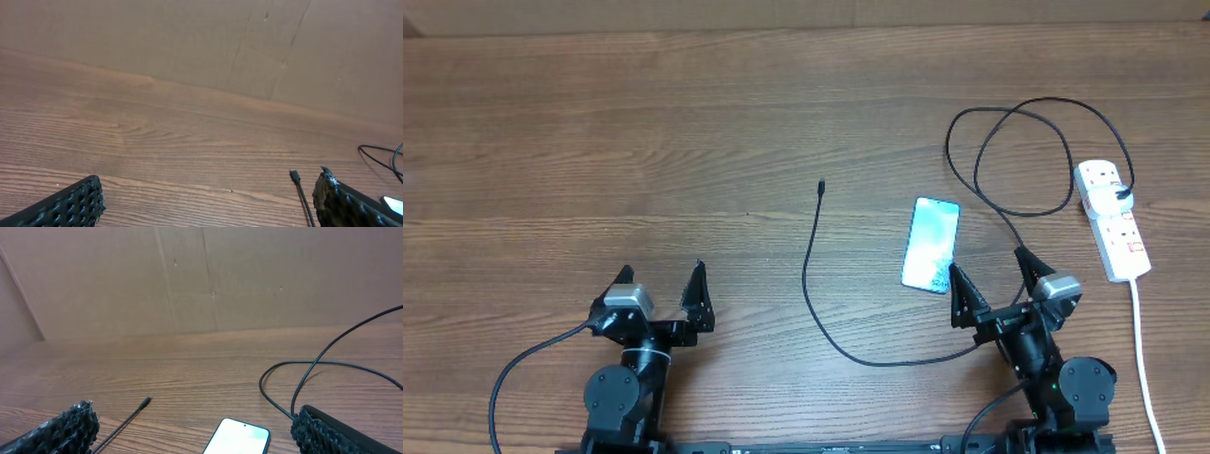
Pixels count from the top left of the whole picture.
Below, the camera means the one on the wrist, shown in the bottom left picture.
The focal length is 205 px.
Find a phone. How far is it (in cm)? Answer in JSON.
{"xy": [238, 436], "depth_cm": 28.1}
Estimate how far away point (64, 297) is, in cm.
80.5
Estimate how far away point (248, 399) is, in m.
0.349
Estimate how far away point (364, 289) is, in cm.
47.2
